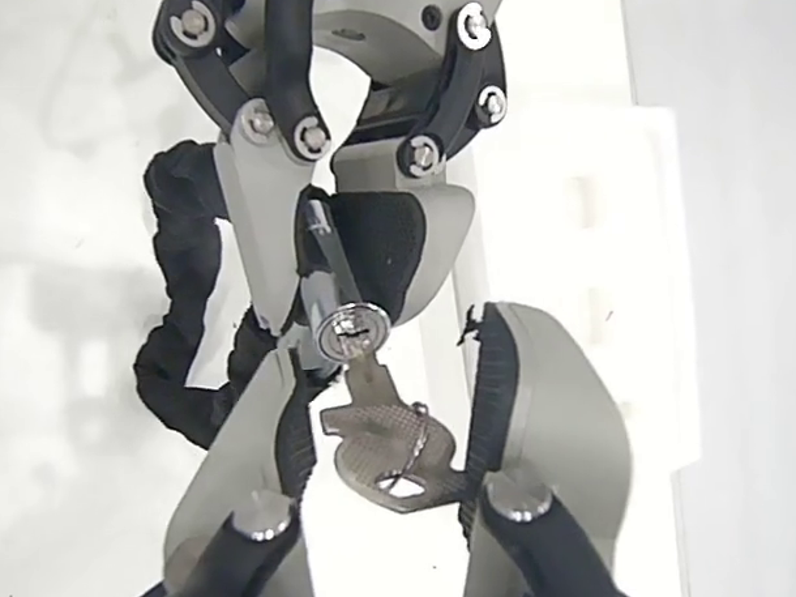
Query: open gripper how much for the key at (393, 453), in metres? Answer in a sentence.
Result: The width across the key at (393, 453) works out to 0.029 metres.
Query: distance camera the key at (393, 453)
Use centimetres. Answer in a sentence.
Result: The range from the camera to the key at (393, 453) is 12.4 centimetres.
